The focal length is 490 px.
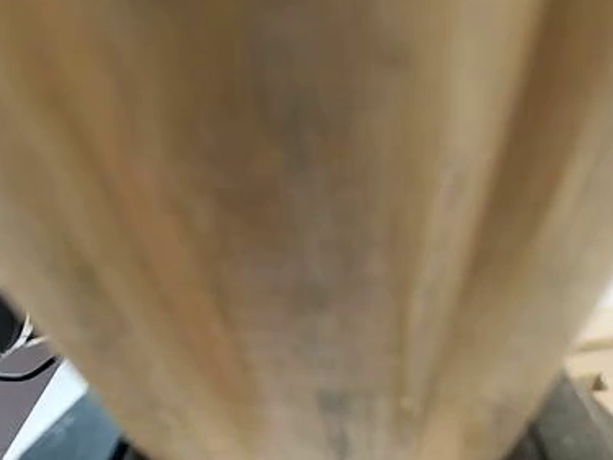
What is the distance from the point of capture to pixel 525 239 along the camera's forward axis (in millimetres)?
50

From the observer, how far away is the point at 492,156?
0.048 metres

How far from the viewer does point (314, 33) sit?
0.045 meters

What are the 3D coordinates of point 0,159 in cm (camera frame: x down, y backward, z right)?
(-0.7, -5.2, -3.0)

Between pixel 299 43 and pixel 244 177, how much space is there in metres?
0.013

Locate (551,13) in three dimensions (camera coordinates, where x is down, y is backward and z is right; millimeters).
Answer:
(-19, -44, 22)

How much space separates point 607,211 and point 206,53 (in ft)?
0.139

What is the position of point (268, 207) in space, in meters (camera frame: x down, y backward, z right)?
(-0.002, -0.050, -0.004)

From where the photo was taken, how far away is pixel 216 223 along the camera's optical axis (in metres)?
0.052

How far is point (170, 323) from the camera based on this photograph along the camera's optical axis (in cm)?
5.7

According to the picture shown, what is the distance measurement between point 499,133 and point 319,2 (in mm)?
20

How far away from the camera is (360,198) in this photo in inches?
1.93

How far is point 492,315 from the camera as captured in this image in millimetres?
54

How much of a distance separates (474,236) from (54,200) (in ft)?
0.141

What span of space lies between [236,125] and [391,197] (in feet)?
0.053

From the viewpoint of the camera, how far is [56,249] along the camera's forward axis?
0.056 metres

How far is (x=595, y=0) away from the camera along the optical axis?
44 mm

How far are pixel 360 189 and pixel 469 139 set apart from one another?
0.011 meters
